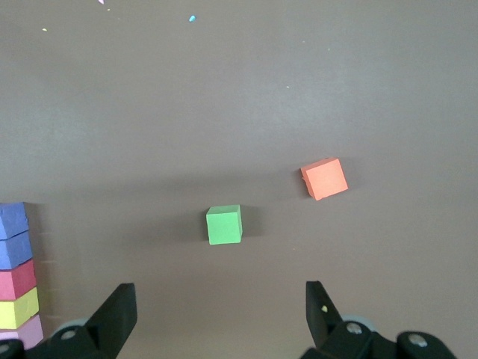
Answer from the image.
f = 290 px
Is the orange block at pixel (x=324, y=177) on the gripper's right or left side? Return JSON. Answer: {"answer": "right"}
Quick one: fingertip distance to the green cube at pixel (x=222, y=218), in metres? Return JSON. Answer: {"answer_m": 0.377}
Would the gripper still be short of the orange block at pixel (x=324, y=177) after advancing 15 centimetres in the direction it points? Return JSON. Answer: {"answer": true}
